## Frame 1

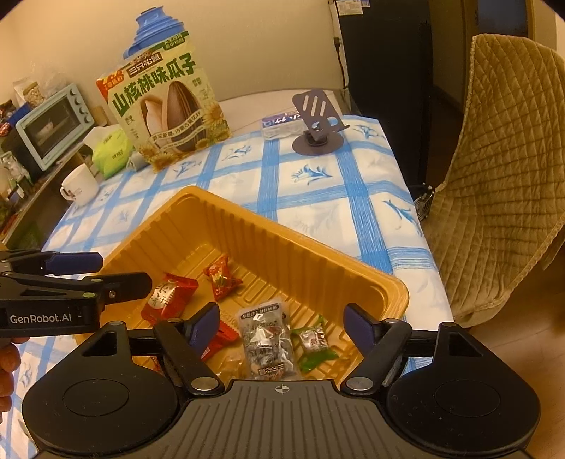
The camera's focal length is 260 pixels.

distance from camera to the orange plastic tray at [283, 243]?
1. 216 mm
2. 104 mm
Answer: 1.
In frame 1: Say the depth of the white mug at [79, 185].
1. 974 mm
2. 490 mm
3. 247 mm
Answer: 2.
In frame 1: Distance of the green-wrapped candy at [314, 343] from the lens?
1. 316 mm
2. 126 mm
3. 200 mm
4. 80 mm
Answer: 3.
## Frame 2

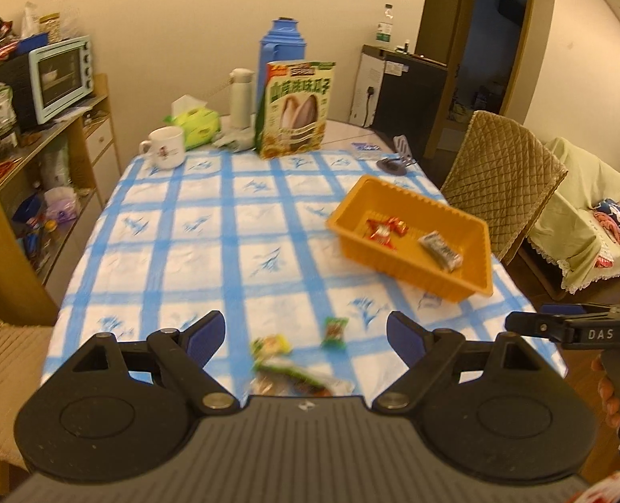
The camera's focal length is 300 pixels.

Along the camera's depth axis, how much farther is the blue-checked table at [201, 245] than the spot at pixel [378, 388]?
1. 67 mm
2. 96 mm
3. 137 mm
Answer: 3.
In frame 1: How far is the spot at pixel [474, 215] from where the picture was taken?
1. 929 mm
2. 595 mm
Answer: 2.
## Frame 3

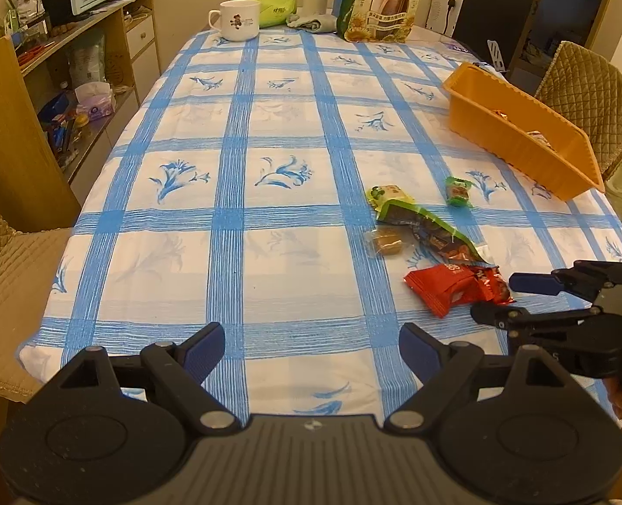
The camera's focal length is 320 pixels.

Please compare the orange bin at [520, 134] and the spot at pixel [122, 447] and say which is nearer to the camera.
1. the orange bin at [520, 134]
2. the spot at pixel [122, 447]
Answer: 2.
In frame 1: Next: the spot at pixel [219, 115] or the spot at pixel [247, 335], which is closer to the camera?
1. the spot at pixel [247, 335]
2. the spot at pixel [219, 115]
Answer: 1.
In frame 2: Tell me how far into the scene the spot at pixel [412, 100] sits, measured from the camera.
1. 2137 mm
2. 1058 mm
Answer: 2.
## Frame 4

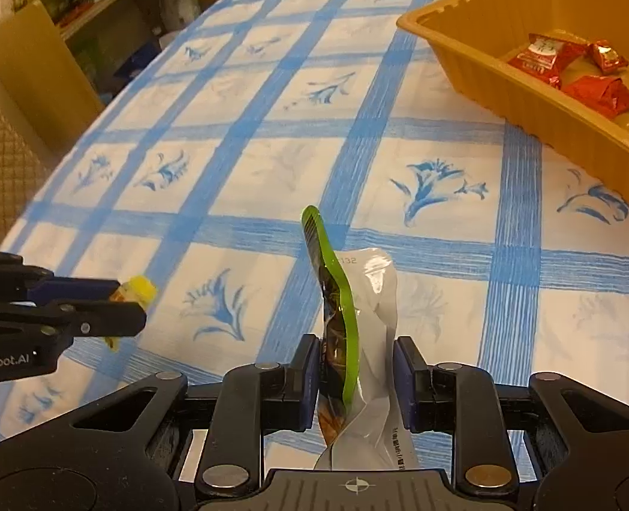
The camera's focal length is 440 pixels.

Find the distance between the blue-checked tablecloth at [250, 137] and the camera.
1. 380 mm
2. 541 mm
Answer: 1.
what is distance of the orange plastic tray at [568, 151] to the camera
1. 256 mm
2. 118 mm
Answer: 1.
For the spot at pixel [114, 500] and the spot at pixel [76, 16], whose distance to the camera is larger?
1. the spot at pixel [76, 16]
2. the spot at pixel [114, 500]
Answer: 1.
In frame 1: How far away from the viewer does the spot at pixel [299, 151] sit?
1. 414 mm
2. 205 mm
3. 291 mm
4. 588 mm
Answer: 1.
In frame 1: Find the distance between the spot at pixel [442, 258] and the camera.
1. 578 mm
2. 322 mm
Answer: 1.
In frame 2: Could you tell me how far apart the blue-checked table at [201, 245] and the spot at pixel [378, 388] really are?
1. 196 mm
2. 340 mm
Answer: 2.
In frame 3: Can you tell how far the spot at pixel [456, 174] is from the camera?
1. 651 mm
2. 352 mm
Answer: 2.
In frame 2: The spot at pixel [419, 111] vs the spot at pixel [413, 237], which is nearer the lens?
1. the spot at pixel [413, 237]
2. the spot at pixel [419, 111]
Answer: 1.
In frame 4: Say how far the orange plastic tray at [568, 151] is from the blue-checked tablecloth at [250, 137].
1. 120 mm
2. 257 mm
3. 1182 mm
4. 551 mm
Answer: 2.
